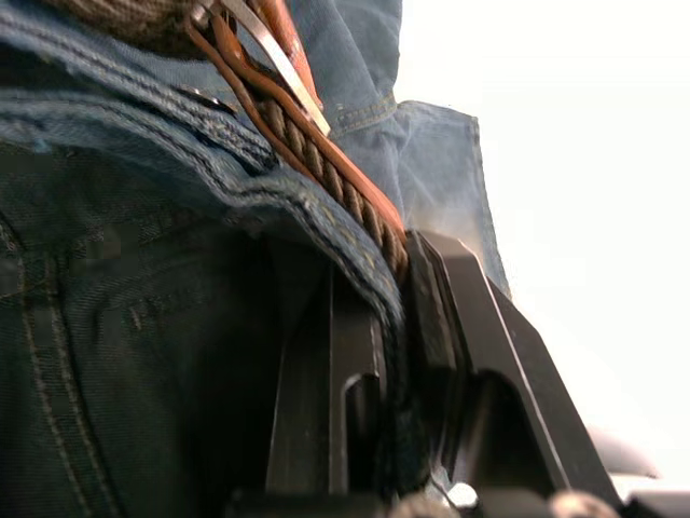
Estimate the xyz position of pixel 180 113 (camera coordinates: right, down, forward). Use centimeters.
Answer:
(-2.6, -2.2, 6.7)

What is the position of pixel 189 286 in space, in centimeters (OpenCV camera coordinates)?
(-3.6, 0.8, 9.8)

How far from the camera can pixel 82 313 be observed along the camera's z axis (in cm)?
9.2

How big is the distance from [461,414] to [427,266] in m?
0.024

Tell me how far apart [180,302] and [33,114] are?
47 millimetres

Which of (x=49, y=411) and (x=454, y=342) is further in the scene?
(x=49, y=411)

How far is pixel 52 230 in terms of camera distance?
0.317 ft

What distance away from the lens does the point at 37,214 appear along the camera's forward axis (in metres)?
0.096

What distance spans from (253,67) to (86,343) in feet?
0.220

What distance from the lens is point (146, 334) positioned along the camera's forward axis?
9.3cm

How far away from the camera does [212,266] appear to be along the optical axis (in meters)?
0.100

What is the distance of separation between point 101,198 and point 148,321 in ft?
0.103

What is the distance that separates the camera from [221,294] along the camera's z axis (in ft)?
0.322

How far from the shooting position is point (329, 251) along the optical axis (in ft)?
0.215

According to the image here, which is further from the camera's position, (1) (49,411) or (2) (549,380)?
(1) (49,411)

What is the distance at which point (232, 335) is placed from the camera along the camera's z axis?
95 millimetres

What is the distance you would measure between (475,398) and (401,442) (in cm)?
1.4

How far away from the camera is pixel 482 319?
6.4 cm

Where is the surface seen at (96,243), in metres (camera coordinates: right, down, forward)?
(-0.058, -0.002, 0.098)

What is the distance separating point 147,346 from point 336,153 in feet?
0.194
